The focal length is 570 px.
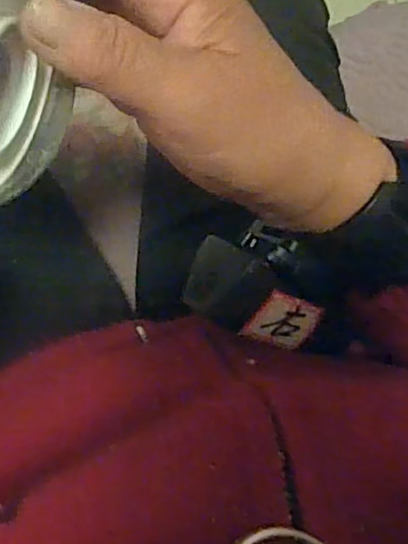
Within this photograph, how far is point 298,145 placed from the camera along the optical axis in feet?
0.585

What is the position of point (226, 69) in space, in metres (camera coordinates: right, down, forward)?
(0.006, -0.057, 0.157)

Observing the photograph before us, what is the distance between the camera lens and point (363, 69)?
523 mm

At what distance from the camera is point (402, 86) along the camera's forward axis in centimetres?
52.6

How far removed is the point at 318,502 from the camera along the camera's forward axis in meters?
0.239

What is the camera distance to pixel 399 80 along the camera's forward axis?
52.5 centimetres

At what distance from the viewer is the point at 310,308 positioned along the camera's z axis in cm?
23.3

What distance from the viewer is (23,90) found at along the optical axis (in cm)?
17.3

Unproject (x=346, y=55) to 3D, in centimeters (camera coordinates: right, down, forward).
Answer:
(12.6, -19.8, 52.5)

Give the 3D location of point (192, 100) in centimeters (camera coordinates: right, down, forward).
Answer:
(-0.3, -4.8, 15.4)

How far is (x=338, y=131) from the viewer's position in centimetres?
18.7

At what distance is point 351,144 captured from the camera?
0.190 meters
